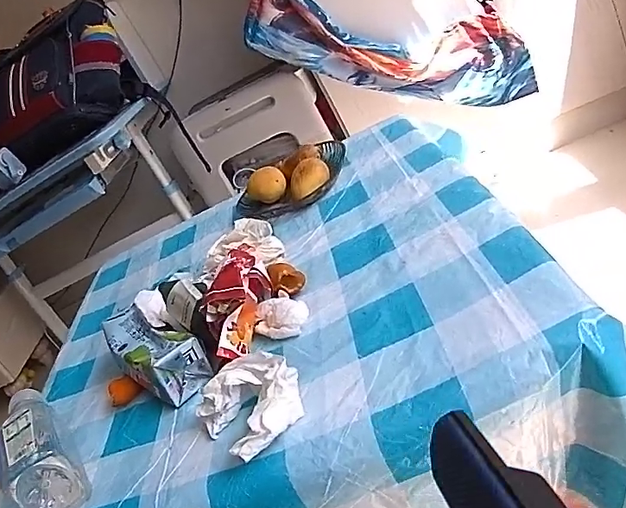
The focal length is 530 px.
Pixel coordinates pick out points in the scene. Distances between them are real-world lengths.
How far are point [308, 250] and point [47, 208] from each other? The vector from point [308, 250] to point [47, 208] has a length of 758 millimetres.
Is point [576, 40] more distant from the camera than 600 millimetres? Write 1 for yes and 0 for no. 1
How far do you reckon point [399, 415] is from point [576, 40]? The real-world distance between point [399, 415] and point [576, 40] is approximately 1204 millimetres.
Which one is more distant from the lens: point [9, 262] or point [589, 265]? Out of point [9, 262] and point [589, 265], the one further from the camera is point [9, 262].
